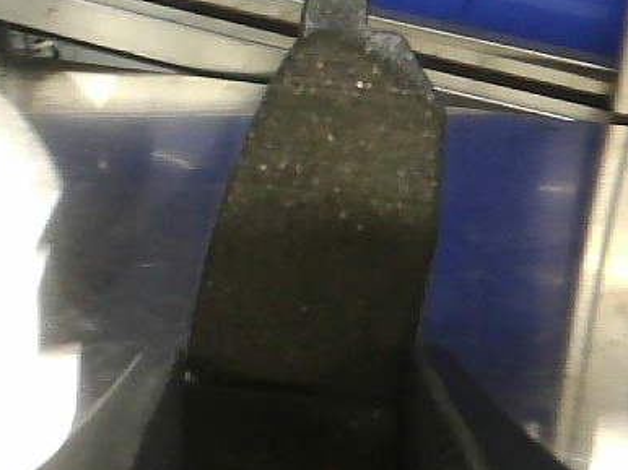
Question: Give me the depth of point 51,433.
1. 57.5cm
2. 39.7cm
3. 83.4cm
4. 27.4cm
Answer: 2.

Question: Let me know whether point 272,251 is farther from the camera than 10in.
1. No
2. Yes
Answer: 1.

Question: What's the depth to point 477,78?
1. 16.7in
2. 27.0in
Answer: 2.

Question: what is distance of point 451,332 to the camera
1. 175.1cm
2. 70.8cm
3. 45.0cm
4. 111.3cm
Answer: 3.

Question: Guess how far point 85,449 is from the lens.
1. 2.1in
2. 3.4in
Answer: 2.

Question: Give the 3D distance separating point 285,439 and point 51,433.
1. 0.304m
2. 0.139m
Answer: 1.

